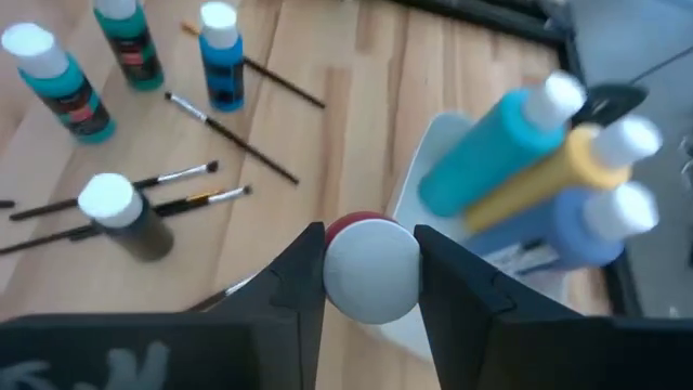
Prompt: How much jaw opening does the purple-blue paint bottle located at (580, 223) require? Round it. Spell it out.
Response: Five centimetres

Prompt: Guess the length of the purple-blue paint bottle located at (580, 223). Round it. Spell it out.
Response: Thirteen centimetres

Prompt: Can you estimate how wide the white cap located at (109, 199) actually is? Round it. Spell it out.
Response: Three centimetres

